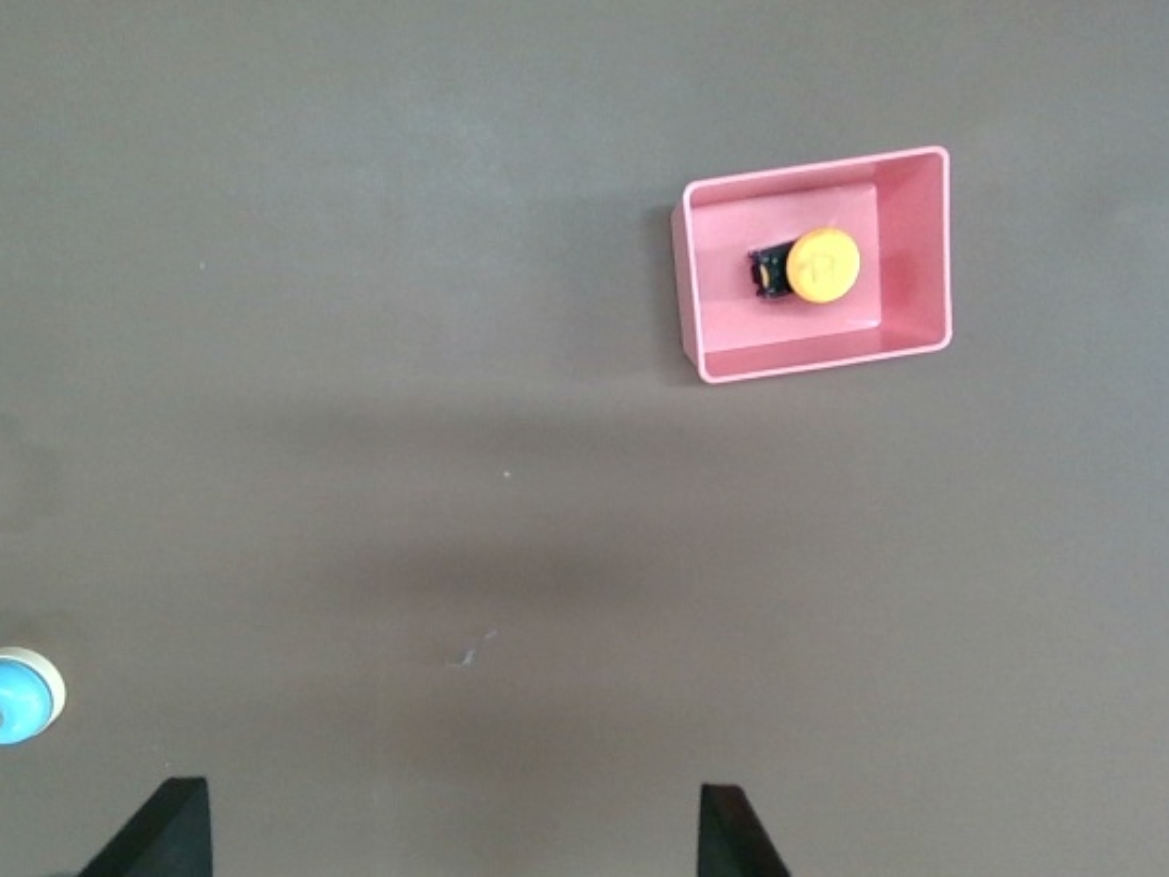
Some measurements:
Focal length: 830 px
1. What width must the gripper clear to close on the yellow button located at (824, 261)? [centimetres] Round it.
approx. 4 cm
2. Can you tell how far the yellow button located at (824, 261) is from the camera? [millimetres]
approx. 443 mm
